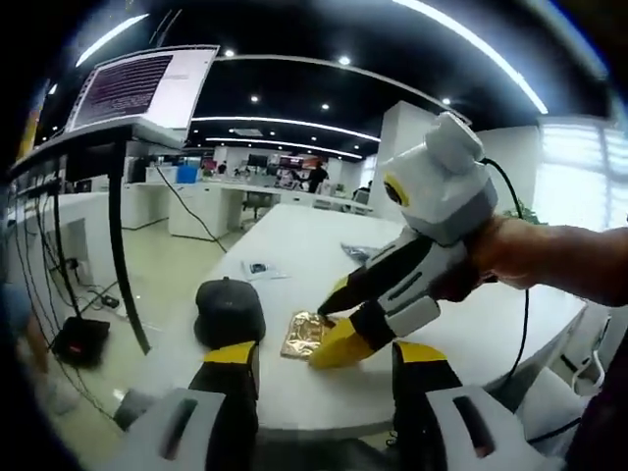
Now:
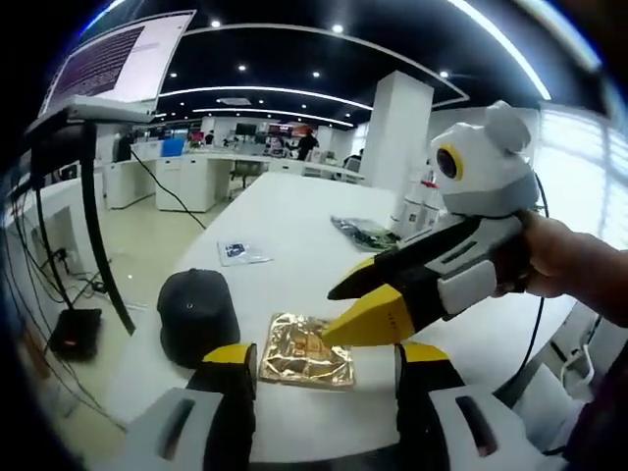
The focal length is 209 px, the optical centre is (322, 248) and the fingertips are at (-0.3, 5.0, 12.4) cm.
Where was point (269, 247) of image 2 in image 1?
[287, 268]
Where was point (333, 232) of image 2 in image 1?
[343, 256]
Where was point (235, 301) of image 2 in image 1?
[262, 304]
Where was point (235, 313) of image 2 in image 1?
[262, 313]
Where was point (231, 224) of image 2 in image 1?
[250, 247]
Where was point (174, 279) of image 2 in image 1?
[209, 284]
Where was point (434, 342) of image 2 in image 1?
[429, 342]
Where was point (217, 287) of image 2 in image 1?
[248, 292]
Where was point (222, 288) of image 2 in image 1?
[252, 293]
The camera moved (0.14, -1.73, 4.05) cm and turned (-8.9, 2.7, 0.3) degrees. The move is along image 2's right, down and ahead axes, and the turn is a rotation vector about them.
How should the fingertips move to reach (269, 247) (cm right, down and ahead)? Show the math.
Same point in image 1: (287, 268)
Lens distortion: too large to triangulate
Depth by eye ≈ 26.1 cm
Right of the camera ≈ -6.8 cm
Down from the camera ≈ -0.2 cm
From the fingertips = (right, down, depth) − fingertips = (-6.8, -0.2, 26.1) − (-0.3, 5.0, 12.4) = (-6.5, -5.2, 13.7) cm
Is that point where the fingertips would close? no
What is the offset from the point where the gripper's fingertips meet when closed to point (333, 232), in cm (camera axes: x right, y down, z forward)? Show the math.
Same point in image 1: (343, 256)
Lens distortion: small
Corrected for the turn = (343, 256) rotated by (8.9, -2.7, -0.3) degrees = (333, 223)
Parallax in y = 223 − 232 = -9 px, too small to triangulate
Depth by eye ≈ 35.7 cm
Right of the camera ≈ 1.8 cm
Down from the camera ≈ -2.9 cm
From the fingertips = (right, down, depth) − fingertips = (1.8, -2.9, 35.7) − (-0.3, 5.0, 12.4) = (2.1, -7.9, 23.3) cm
Is that point where the fingertips would close? no
